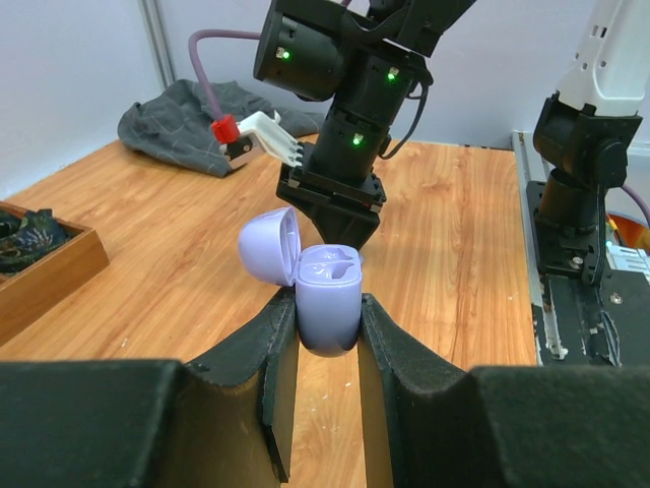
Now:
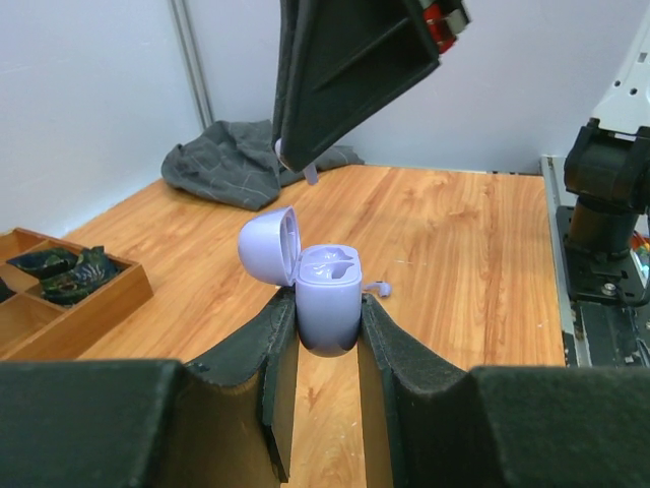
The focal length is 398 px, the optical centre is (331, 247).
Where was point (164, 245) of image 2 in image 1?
[121, 211]
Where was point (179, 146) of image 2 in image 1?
[137, 105]
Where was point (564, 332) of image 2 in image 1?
[533, 305]
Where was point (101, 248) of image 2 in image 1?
[48, 211]
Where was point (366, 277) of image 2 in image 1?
hidden
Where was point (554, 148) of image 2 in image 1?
[523, 124]
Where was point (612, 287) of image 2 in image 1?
[580, 261]
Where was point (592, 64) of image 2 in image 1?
[567, 39]
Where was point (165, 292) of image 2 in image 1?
[122, 260]
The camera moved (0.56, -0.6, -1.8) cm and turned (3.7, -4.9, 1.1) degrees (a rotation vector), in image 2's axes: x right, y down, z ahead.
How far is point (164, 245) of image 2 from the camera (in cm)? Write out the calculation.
Match in image 1: (121, 211)
Lens distortion: small
Corrected for the turn = (121, 211) rotated by (-3.7, 4.9, -1.1) degrees = (163, 241)
Disparity in y = 241 - 245 = -4 px, too small to triangulate
Depth by eye ~ 58.0 cm
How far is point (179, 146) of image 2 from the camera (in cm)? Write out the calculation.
Match in image 1: (137, 105)
Lens distortion: small
Corrected for the turn = (137, 105) rotated by (-3.7, 4.9, -1.1) degrees = (179, 141)
Disparity in y = 141 - 146 = -5 px, too small to triangulate
Depth by eye ~ 75.1 cm
